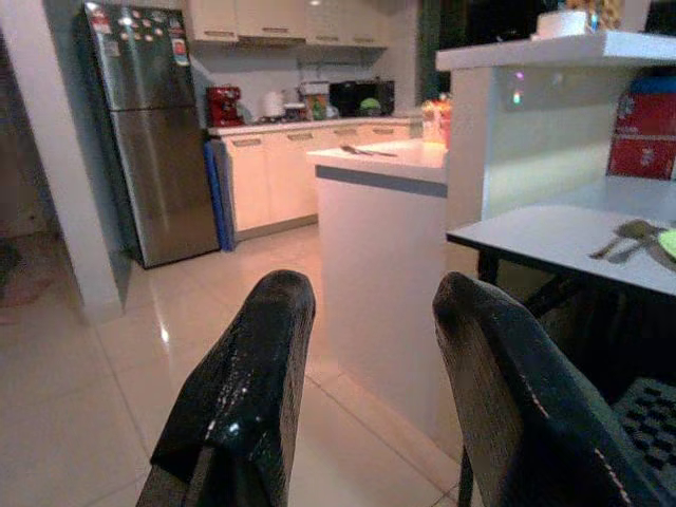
(1) What's the depth of the point at (464, 195) in this frame? Give it in m. Answer in JSON.
Solution: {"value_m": 0.879}
(2) What's the depth of the point at (600, 245) in this frame? Give it in m. Answer in JSON.
Solution: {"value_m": 0.645}
(3) What's the depth of the point at (480, 133) in this frame? Give it in m. Answer in JSON.
Solution: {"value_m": 0.815}
(4) What's the depth of the point at (599, 138) in this frame? Give it in m. Answer in JSON.
Solution: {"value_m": 1.040}
(5) What's the depth of the point at (456, 489) in this frame? Give it in m. Answer in JSON.
Solution: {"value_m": 1.008}
(6) What's the depth of the point at (372, 168) in this frame? Give it in m. Answer in JSON.
Solution: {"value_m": 1.078}
